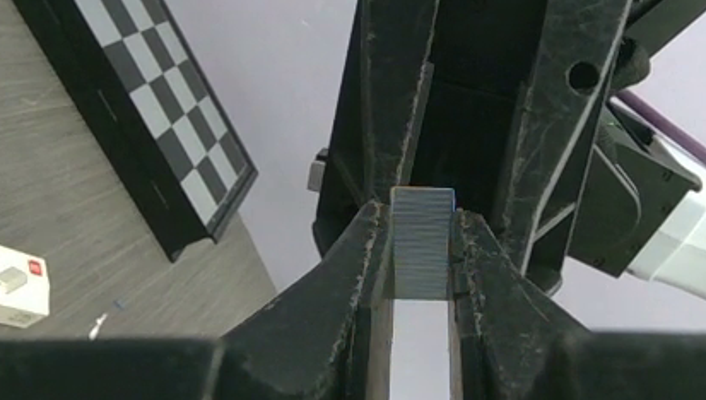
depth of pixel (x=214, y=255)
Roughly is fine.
64 centimeters
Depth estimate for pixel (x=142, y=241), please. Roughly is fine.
54 centimeters
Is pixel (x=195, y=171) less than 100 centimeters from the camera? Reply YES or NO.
YES
